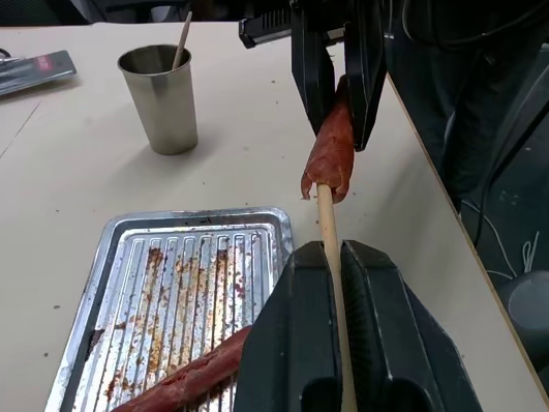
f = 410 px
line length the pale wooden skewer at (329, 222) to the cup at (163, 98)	298 mm
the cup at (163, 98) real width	51 mm
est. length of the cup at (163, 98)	99 mm
